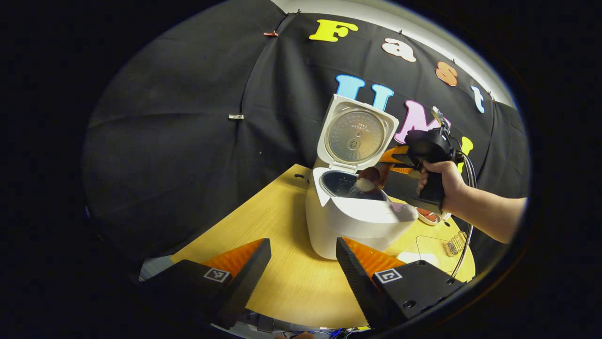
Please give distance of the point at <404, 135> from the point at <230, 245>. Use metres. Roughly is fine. roughly 0.97 metres
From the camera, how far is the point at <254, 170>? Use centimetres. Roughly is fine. Roughly 95 centimetres from the viewpoint.
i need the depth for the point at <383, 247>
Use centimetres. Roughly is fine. 28 centimetres.
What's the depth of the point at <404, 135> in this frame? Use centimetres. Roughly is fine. Estimated at 70 centimetres.
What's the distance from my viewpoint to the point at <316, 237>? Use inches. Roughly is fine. It's roughly 12 inches from the lens.
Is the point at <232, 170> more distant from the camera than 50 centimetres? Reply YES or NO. YES
